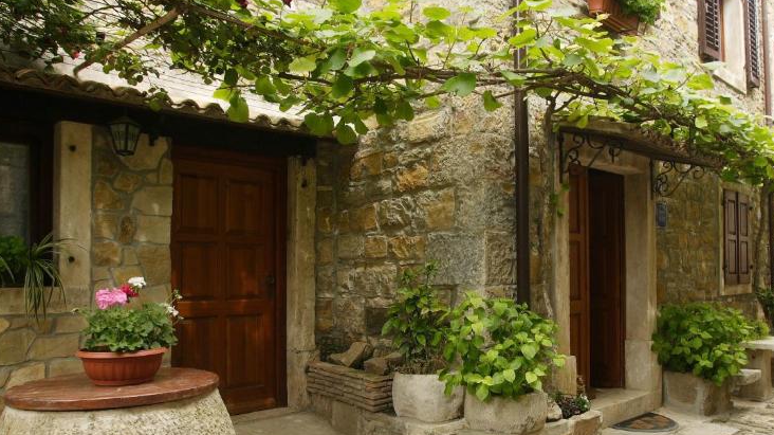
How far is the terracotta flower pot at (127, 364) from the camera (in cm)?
242.2
